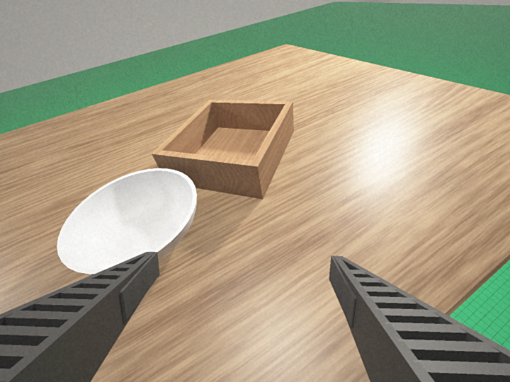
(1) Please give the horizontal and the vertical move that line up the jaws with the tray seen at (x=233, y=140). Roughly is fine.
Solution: left: 27 mm, up: 60 mm
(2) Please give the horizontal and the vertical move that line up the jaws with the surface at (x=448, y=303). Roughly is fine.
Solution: right: 118 mm, down: 26 mm
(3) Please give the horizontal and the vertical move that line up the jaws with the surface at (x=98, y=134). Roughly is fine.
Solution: left: 243 mm, up: 66 mm
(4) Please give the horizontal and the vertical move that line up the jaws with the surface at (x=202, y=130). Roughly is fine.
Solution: left: 64 mm, up: 72 mm
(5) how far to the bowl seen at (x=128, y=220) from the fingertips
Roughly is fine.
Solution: approximately 141 mm
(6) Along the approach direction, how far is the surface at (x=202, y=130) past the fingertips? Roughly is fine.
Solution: approximately 182 mm
